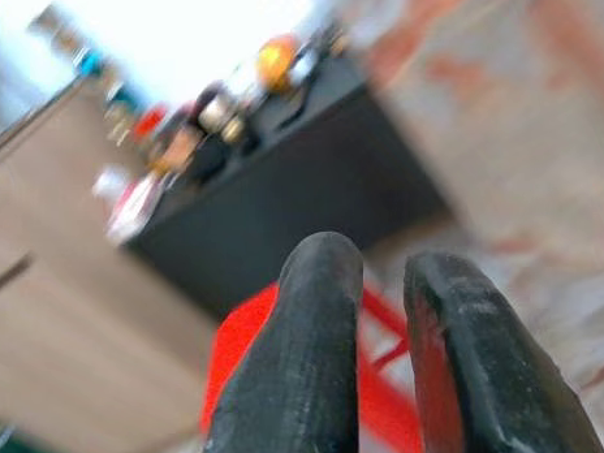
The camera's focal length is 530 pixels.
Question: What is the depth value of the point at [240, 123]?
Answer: Depth: 111.2 centimeters.

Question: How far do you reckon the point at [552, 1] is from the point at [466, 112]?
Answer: Roughly 8.4 centimeters in a straight line.

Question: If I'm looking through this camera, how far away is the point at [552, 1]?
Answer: It's about 31.8 centimeters away.

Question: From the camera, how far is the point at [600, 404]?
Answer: Close to 50.4 centimeters.

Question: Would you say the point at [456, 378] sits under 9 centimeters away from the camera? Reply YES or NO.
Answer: YES

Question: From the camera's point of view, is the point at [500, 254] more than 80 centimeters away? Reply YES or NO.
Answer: NO

